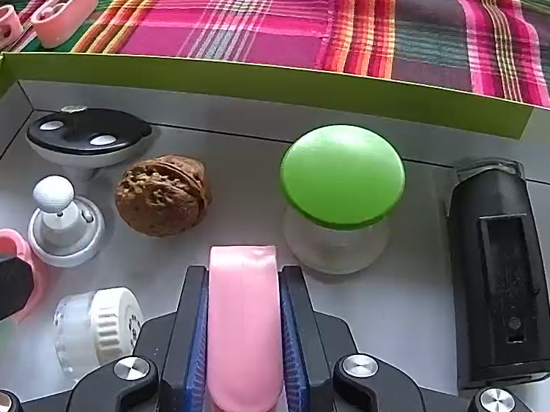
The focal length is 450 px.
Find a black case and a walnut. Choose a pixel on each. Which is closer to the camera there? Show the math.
Black case: at (502, 271), depth ≈ 10.1 cm
Walnut: at (163, 194), depth ≈ 12.8 cm
Compare the depths: 10.1 < 12.8
Closer to the camera: black case
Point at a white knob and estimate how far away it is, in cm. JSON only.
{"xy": [63, 224], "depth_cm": 13.1}
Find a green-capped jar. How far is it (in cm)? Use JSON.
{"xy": [340, 181], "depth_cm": 11.4}
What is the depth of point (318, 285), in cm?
12.9
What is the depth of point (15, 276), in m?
0.113
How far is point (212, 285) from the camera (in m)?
0.109
